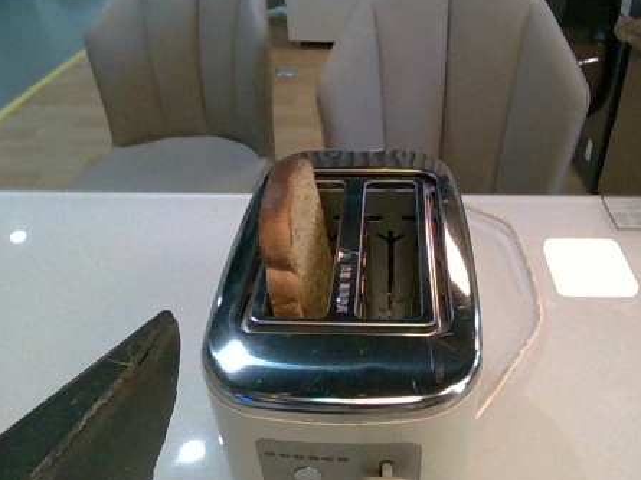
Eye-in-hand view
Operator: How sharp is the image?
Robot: Slightly soft and grainy
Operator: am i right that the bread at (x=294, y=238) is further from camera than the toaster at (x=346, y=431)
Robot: Yes
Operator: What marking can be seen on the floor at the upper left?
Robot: A yellow stripe
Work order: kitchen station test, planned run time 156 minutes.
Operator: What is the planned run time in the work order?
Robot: The planned run time is 156 minutes.
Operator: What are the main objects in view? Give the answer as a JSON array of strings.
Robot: ["toaster", "slice of bread", "white table", "two chairs", "power cord"]
